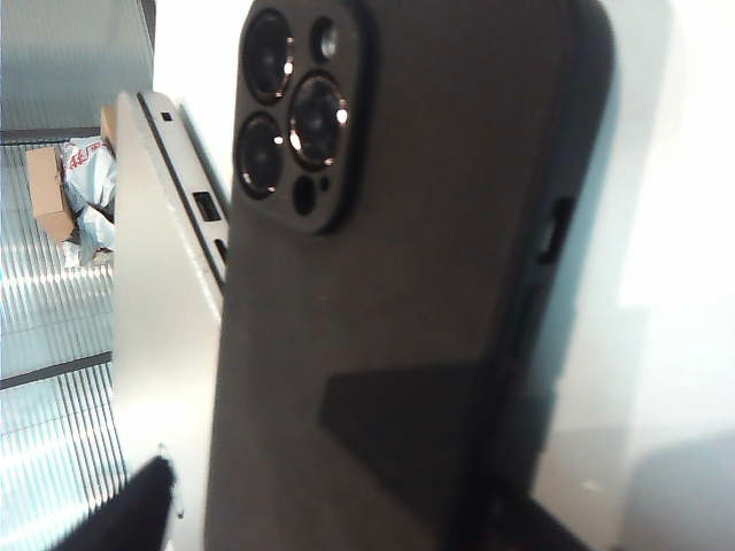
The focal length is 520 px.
true distance the surface at x=358, y=115 to the surface at x=695, y=373:
6.2 centimeters
the surface at x=92, y=387 distance from the surface at x=469, y=32:
232.0 centimeters
depth to the surface at x=358, y=115:
8.7 centimeters
the surface at x=92, y=387 or the surface at x=471, y=91 farther away:
The surface at x=92, y=387
